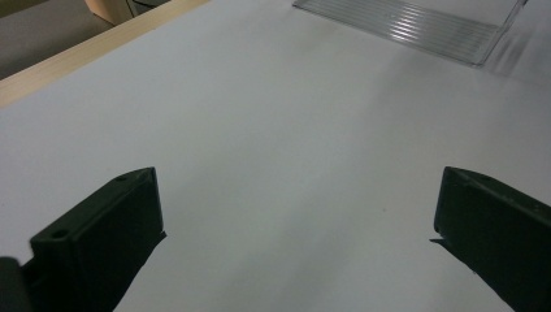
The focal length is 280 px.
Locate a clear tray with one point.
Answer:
(417,21)

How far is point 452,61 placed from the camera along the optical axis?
0.312 metres

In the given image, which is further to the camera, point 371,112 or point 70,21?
point 70,21

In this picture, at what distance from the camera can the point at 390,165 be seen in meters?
0.232

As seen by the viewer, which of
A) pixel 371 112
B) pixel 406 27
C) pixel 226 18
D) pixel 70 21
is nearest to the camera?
pixel 371 112

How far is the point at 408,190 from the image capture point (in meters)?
0.217

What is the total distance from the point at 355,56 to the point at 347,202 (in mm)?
190

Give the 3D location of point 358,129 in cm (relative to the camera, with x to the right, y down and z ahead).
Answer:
(7.5, -2.4, 25.7)

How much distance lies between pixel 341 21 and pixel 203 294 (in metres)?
0.352

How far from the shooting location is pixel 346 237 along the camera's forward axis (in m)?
0.196

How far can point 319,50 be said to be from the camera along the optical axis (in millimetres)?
333

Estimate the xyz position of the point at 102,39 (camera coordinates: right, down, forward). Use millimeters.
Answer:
(-249, -167, 402)

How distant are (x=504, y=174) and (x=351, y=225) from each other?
13.5 cm

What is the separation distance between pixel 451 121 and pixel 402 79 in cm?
6.8

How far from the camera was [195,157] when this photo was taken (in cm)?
24.2

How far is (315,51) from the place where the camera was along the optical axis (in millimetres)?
332

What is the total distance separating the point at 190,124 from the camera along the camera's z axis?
0.267m

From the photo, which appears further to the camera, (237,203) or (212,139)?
(212,139)
